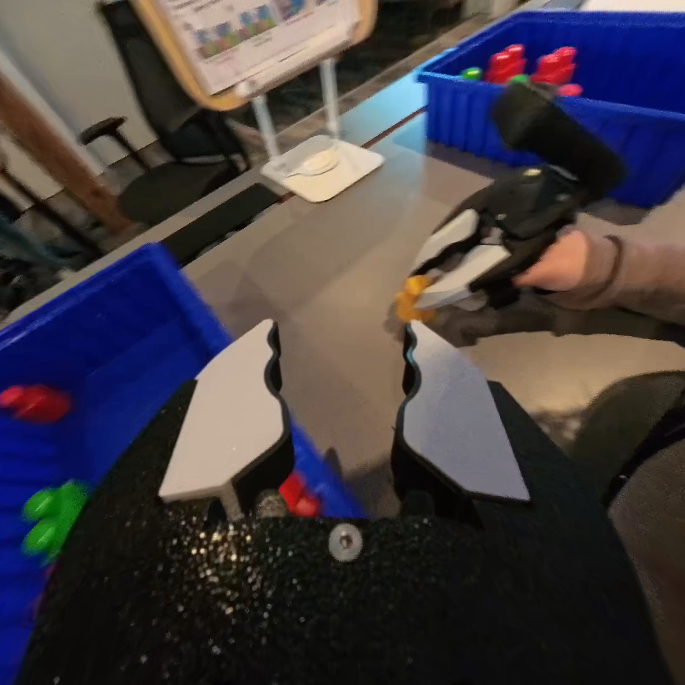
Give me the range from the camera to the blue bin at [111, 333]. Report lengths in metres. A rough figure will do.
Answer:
0.38 m
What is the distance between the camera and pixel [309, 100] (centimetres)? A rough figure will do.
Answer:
277 cm
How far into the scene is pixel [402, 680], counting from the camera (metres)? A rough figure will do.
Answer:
0.04 m
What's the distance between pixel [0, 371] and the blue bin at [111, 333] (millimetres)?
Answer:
111 mm
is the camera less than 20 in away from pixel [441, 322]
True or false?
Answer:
True
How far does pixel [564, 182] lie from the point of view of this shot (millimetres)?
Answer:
224 mm
